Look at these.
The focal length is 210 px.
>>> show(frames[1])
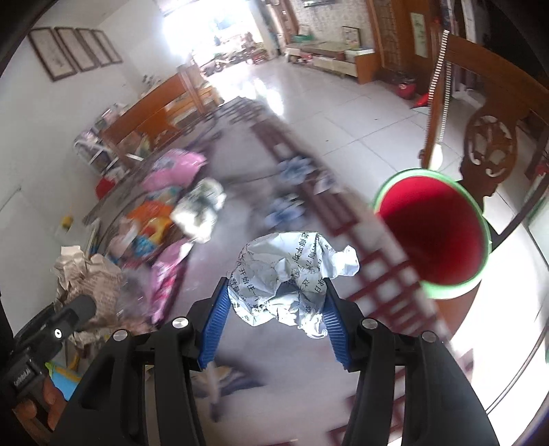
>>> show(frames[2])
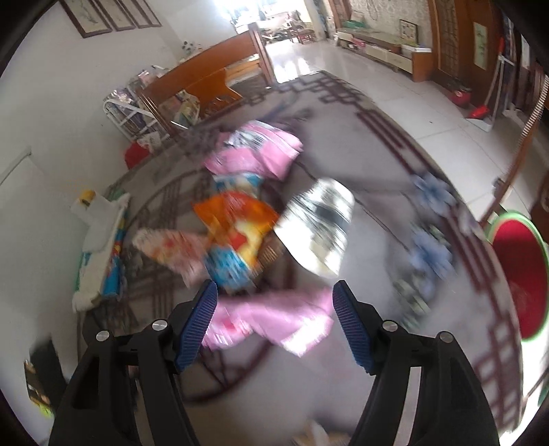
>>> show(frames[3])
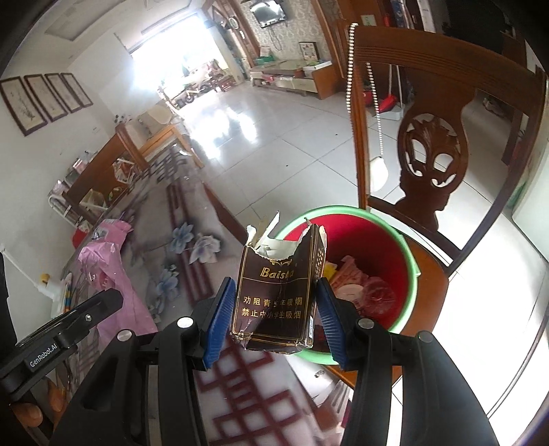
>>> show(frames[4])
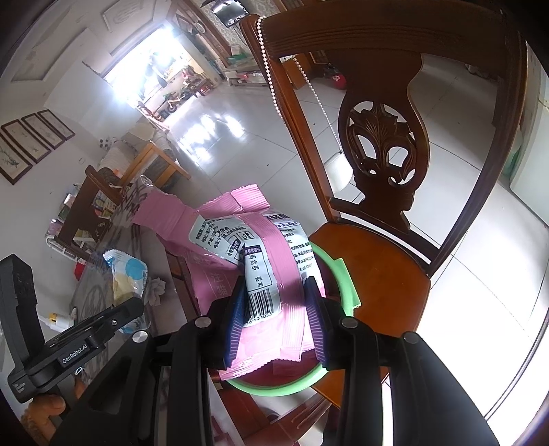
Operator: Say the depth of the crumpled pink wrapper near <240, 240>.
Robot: around 0.111 m
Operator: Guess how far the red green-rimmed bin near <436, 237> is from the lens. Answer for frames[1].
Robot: around 0.400 m
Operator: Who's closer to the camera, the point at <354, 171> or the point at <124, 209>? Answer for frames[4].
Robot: the point at <354, 171>
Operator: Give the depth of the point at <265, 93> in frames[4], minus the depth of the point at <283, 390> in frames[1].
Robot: 2.082 m
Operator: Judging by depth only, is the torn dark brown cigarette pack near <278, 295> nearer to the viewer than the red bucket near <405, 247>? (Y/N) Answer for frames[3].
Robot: Y
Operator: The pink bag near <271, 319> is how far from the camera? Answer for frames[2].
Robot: around 0.181 m
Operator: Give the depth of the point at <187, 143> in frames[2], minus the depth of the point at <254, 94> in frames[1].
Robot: -1.964 m
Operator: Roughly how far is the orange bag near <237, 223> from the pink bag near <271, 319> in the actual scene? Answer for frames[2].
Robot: around 0.098 m
